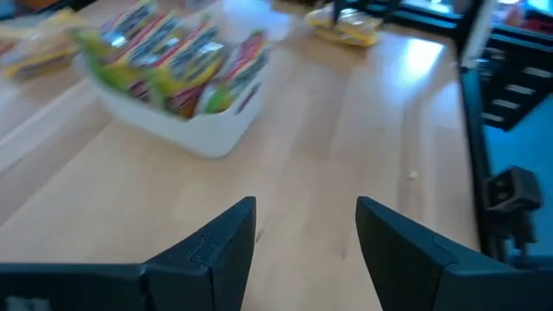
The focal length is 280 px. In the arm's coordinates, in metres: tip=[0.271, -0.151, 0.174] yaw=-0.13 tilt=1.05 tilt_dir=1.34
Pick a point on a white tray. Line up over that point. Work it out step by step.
White tray: pixel (208, 139)
Where the gripper would land: (258, 310)
Gap right in the image ~ -0.068 m
Gap up in the image ~ 0.163 m
Image right, in the arm's axes = (cos(yaw), sin(yaw)) = (cos(-0.13), sin(-0.13)) = (0.992, -0.130)
Image up, in the arm's axes = (-sin(yaw), cos(yaw)) = (0.130, 0.992)
Move = gap right * image right + gap up * image up = -0.068 * (0.992, -0.130) + 0.163 * (0.130, 0.992) = (-0.046, 0.171) m
Target = tip + move = (0.271, -0.151) + (-0.046, 0.171) = (0.225, 0.020) m
Distance to move = sqrt((-0.046)**2 + 0.171**2) = 0.177 m
Lined up already (within 0.02 m)? 0.177 >= 0.02, so no
